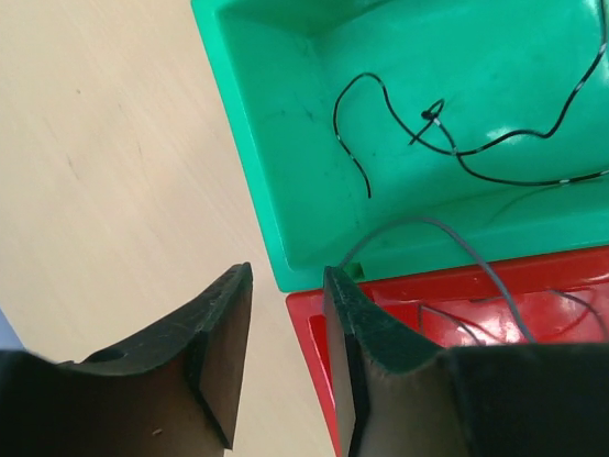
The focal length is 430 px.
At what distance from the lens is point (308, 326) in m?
0.17

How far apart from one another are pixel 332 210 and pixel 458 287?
8.1 centimetres

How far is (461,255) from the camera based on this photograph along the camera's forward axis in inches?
5.32

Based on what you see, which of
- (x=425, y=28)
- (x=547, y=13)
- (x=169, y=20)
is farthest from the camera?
(x=169, y=20)

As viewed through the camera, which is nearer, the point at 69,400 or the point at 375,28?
the point at 69,400

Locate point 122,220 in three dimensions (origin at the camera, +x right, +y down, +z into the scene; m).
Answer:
(-0.137, -0.006, 0.321)

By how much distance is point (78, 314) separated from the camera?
38.1 centimetres

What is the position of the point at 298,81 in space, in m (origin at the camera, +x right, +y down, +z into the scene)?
(-0.003, -0.067, 0.197)

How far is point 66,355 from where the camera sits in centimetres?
40.8

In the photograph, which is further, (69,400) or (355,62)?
(355,62)

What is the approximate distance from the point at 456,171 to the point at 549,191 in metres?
0.04

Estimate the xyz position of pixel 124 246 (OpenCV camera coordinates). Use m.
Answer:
(-0.138, 0.014, 0.328)

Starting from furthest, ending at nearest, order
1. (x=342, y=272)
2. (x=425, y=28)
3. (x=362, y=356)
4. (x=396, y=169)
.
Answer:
(x=396, y=169) > (x=425, y=28) > (x=342, y=272) > (x=362, y=356)

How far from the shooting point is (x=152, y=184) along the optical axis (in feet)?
0.98

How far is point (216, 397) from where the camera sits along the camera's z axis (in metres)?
0.10

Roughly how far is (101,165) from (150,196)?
0.05 metres

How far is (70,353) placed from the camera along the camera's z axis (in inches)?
15.90

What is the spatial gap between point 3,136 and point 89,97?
0.12 metres

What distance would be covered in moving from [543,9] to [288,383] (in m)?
0.25

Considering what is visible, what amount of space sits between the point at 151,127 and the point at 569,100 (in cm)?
23.9

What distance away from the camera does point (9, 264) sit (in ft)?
1.37

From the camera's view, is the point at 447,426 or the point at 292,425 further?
the point at 292,425

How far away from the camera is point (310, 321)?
0.542 ft
